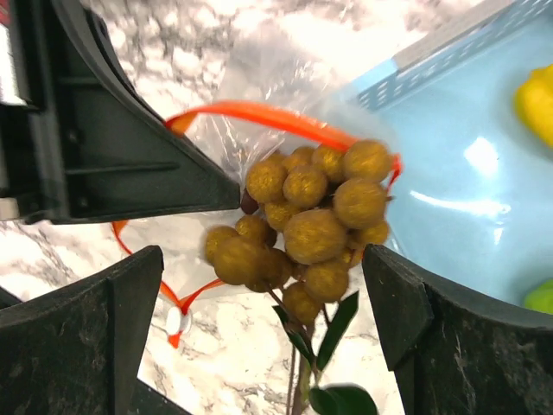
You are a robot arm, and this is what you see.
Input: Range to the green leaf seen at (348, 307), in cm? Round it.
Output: 18
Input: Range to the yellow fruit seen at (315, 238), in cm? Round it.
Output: 14
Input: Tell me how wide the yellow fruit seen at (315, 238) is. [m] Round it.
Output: 0.03
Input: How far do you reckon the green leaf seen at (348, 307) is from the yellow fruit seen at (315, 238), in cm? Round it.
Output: 5
